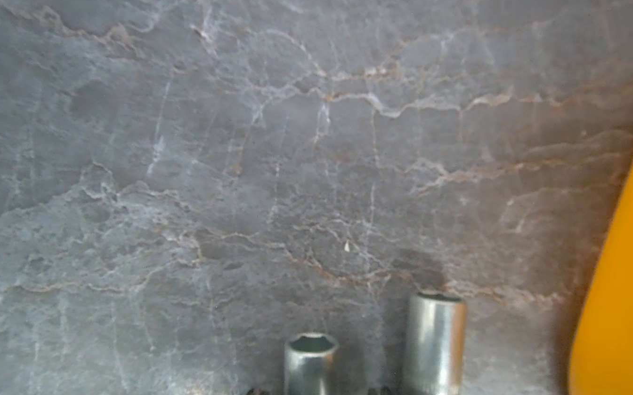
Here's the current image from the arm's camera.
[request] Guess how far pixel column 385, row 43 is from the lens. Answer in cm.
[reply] About 10.6 centimeters.
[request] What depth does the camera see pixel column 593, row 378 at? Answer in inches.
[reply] 3.3 inches from the camera.
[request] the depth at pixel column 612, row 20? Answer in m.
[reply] Depth: 0.107 meters.
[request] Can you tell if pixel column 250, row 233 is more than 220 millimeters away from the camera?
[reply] No.
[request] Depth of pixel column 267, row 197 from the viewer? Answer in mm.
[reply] That's 104 millimeters.
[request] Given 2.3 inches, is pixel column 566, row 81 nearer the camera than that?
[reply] No.
